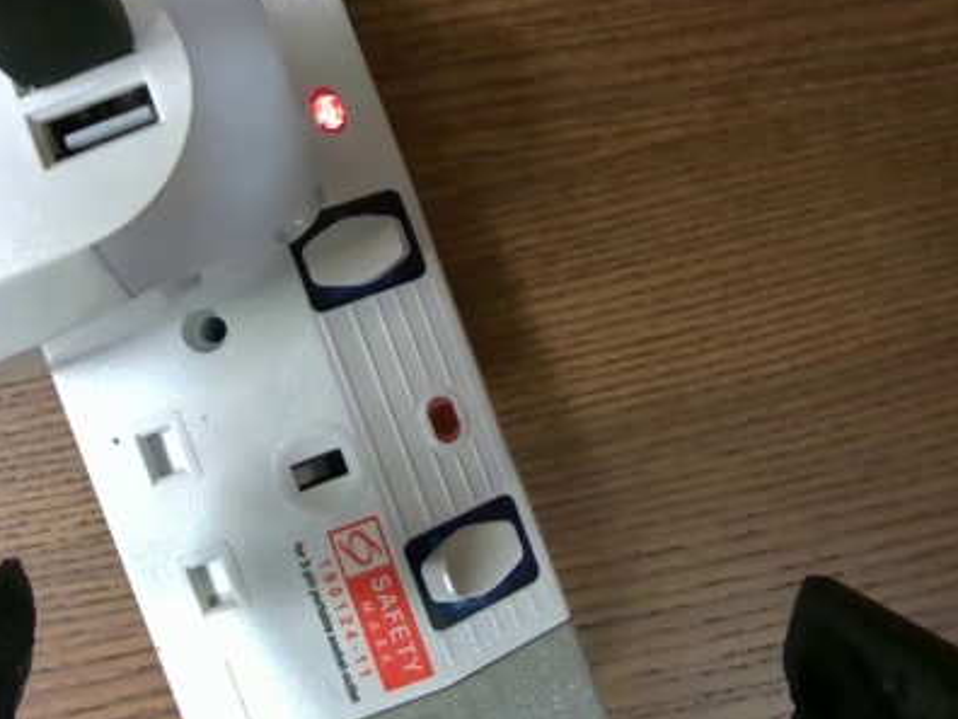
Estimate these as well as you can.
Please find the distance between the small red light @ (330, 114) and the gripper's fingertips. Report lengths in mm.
Approximately 74 millimetres
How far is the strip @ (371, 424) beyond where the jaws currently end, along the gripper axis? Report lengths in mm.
Approximately 35 millimetres
